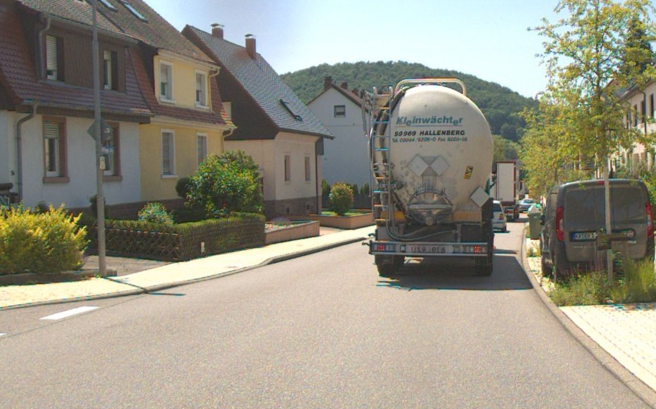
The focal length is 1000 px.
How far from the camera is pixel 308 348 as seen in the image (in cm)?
1076

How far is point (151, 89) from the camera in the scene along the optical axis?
36126 millimetres

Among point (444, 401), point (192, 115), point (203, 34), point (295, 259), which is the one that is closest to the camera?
point (444, 401)

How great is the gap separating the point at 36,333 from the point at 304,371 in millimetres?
4372

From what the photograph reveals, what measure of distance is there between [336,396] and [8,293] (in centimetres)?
1050

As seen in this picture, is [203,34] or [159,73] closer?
[159,73]

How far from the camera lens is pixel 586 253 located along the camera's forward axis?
1696 cm

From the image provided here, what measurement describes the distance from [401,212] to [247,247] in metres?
13.0

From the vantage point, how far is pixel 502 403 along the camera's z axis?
7812mm

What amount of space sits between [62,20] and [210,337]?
19.3 metres

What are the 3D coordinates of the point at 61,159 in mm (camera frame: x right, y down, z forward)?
(-7687, -1253, 29814)

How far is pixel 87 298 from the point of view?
633 inches

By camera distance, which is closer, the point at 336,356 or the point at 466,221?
the point at 336,356

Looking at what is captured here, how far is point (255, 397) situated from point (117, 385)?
1395 millimetres

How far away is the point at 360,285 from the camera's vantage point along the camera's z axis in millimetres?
19390

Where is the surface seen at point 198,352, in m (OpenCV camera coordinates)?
(-1.34, 1.48, 10.64)

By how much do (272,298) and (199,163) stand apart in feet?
80.2

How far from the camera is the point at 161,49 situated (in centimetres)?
3727

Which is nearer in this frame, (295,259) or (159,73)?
(295,259)

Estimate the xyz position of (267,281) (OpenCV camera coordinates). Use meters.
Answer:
(-1.21, 1.49, 20.46)

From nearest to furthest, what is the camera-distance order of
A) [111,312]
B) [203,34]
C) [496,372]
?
[496,372] < [111,312] < [203,34]

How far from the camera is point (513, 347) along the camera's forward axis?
428 inches

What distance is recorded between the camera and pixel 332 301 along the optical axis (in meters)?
16.2
